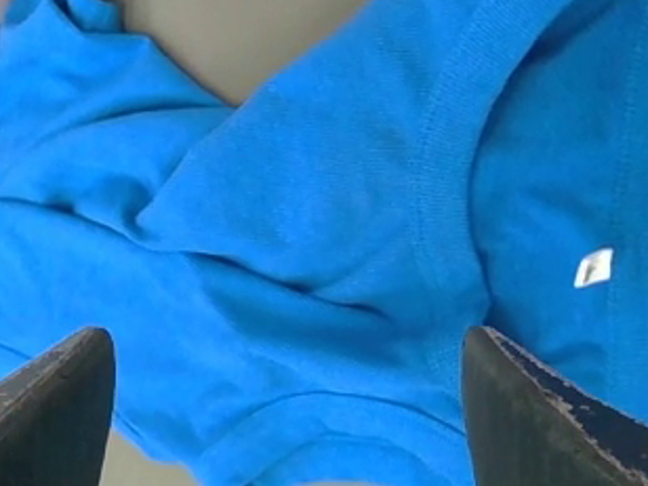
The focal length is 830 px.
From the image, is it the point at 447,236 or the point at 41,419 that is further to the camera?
the point at 447,236

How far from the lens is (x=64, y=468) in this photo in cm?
11.5

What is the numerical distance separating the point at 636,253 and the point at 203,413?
0.209 meters

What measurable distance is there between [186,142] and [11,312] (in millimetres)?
161

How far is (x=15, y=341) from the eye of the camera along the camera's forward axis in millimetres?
456

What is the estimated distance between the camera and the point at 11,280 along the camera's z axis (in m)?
0.449

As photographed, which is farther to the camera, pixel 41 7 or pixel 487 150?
pixel 41 7

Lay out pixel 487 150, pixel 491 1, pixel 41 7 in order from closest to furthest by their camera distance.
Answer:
pixel 491 1 < pixel 487 150 < pixel 41 7

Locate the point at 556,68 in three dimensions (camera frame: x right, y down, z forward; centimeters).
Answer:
(8.3, -6.2, 29.4)

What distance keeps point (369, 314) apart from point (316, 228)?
0.138 ft

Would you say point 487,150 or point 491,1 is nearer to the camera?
point 491,1

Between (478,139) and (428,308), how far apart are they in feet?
0.237

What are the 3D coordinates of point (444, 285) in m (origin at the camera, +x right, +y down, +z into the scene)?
(0.048, 0.017, 0.327)

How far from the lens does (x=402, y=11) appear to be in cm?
30.8

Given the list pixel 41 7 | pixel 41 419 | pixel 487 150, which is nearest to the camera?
pixel 41 419

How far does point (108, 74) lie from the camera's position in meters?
0.404

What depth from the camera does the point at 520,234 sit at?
1.027ft

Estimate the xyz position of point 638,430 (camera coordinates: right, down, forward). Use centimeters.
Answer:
(3.7, 2.2, 9.9)

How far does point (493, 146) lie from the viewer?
0.306 m

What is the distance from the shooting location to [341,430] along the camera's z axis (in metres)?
0.363

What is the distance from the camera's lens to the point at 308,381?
35.3 cm

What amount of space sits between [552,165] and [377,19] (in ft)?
0.282

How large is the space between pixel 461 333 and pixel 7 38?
0.275 meters
